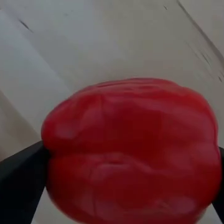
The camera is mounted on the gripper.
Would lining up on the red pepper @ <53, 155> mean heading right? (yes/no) No.
